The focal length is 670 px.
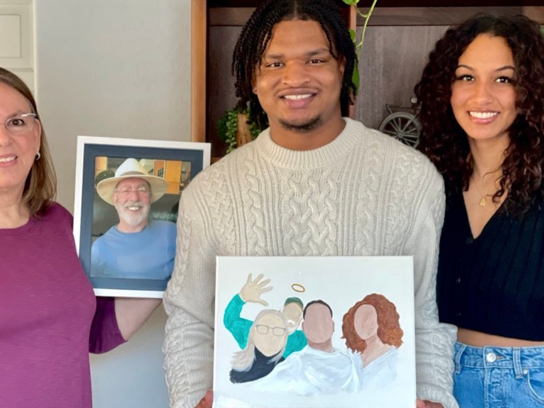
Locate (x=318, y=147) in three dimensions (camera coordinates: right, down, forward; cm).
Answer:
(11, -13, 155)

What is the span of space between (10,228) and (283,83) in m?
0.72

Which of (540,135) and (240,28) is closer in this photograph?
(540,135)

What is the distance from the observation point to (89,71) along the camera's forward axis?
2304 millimetres

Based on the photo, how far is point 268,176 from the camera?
1.53 metres

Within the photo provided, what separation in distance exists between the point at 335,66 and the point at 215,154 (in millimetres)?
687

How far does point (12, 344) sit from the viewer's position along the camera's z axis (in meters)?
1.46

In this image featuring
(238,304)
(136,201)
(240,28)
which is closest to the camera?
(238,304)

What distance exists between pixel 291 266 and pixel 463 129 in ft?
2.08

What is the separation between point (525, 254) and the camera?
1515mm

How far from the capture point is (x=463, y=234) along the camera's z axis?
161 centimetres

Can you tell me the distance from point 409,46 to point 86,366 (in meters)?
1.41

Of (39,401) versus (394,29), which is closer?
(39,401)

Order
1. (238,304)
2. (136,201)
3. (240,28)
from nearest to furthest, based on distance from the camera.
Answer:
(238,304)
(136,201)
(240,28)

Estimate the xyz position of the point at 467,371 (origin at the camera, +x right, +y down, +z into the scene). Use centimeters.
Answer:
(44, 38, 154)

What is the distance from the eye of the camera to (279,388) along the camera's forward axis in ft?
4.47

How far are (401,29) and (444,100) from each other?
0.62 meters

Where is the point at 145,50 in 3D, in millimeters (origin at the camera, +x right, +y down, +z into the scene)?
(-438, -532, 2329)

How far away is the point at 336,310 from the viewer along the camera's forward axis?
1.37 meters

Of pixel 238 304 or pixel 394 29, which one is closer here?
pixel 238 304

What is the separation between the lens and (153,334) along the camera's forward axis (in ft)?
7.76

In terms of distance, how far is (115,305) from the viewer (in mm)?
1773

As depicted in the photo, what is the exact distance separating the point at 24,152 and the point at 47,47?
0.86m
